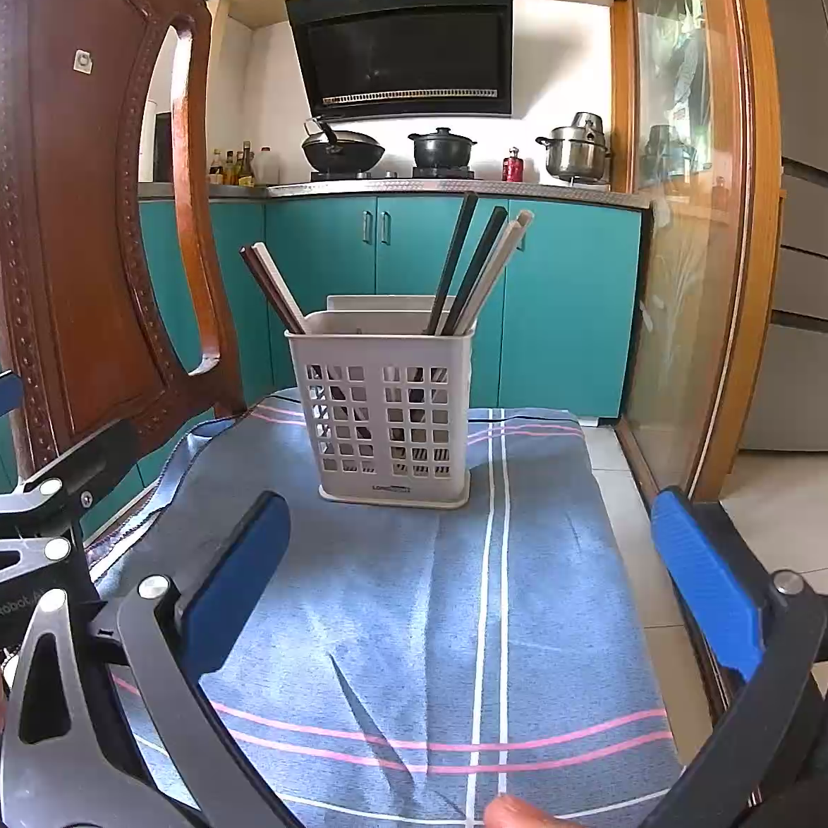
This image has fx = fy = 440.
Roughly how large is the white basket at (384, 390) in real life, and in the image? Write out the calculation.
Actual span ≈ 17.9 cm
Opposite edges: (375, 503), (380, 297)
Apparent span = √((380 − 375)² + (503 − 297)²) = 206 px
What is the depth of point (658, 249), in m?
1.154
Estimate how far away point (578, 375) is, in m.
1.396
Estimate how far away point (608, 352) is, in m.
1.359
